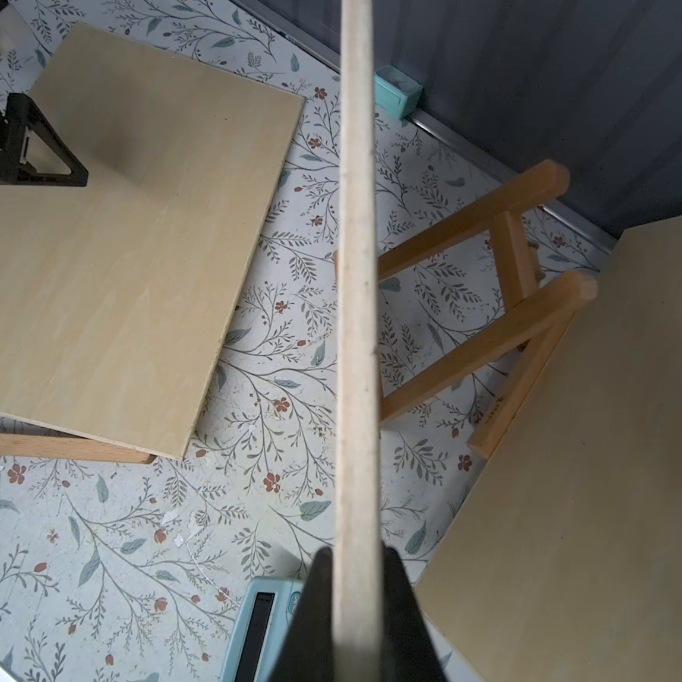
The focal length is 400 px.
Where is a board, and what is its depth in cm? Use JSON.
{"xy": [56, 316], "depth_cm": 38.9}
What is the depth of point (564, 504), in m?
0.314
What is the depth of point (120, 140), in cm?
45.3
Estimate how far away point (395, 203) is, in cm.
51.1
